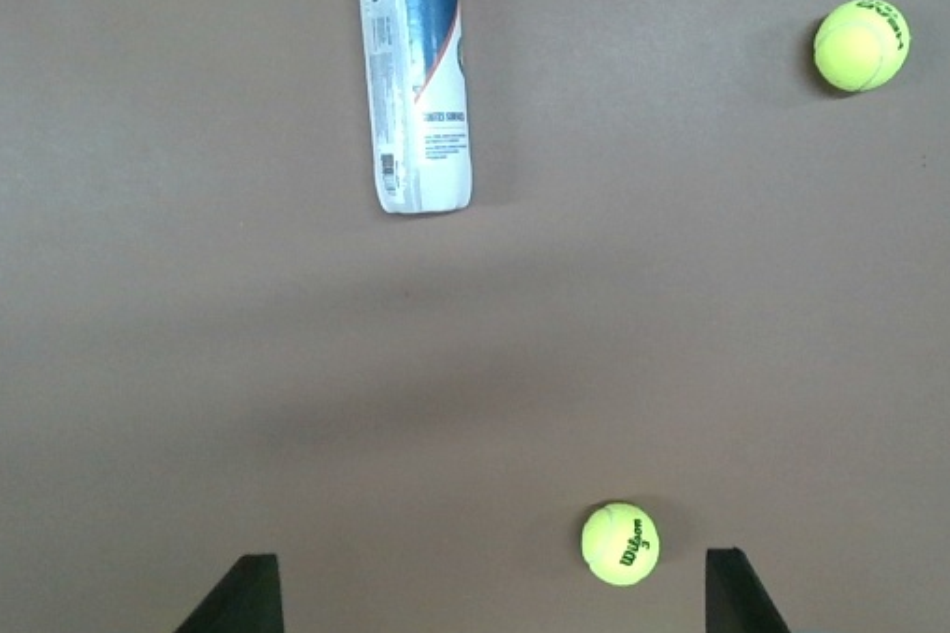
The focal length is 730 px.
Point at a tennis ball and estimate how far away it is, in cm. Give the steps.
Pixel: (863, 42)
Endpoints: (841, 5), (880, 82)
Apparent span = sqrt((880 - 841)**2 + (82 - 5)**2) = 86 px
Physical span ~ 6.4 cm
Distance from the camera = focal length * physical span / apparent span = 730 * 6.4 / 86 = 54.3 cm
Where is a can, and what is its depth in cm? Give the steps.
Pixel: (411, 10)
Endpoints: (367, 67), (462, 59)
Apparent span = sqrt((462 - 367)**2 + (67 - 59)**2) = 95 px
Physical span ~ 7.1 cm
Distance from the camera = focal length * physical span / apparent span = 730 * 7.1 / 95 = 54.6 cm
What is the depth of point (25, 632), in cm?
70.6
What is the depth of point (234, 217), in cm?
62.0
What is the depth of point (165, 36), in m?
0.59
